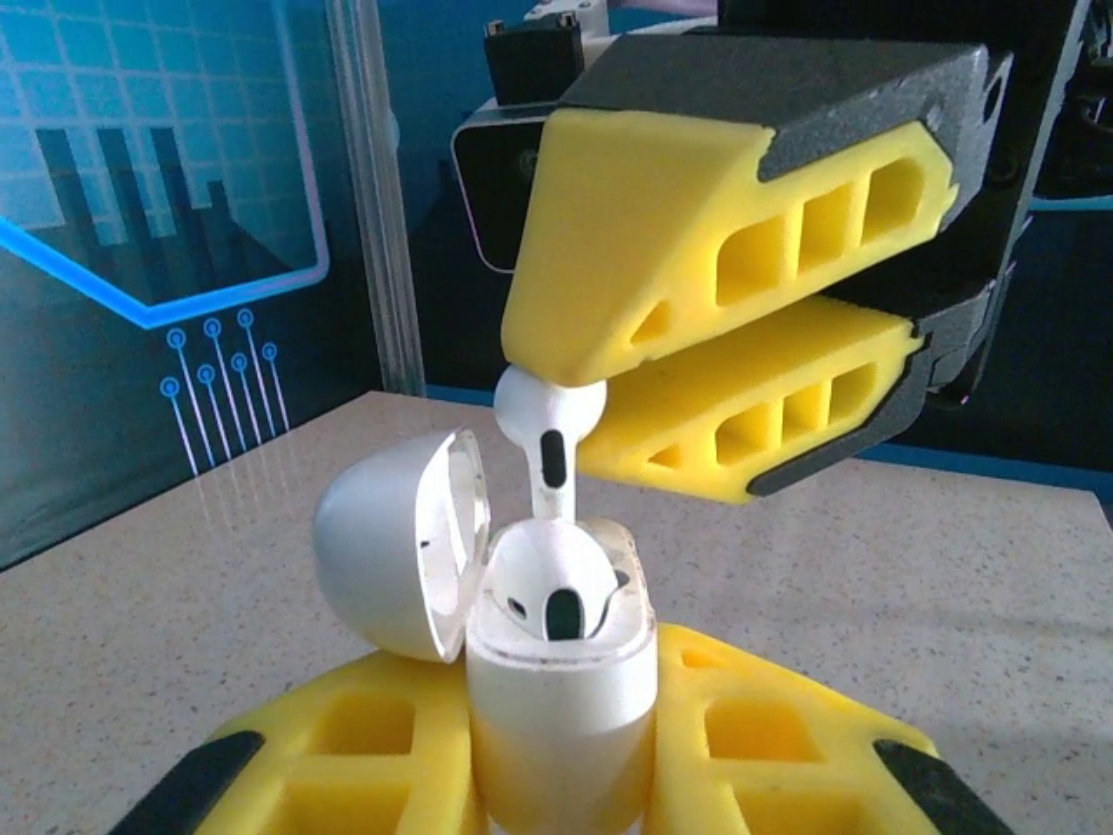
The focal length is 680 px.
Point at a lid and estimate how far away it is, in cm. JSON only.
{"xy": [404, 521], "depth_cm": 6.5}
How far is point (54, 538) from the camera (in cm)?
51.9
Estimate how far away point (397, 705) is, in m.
0.066
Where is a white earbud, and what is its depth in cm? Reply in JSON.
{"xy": [553, 581], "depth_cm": 6.7}
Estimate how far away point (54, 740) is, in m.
0.339
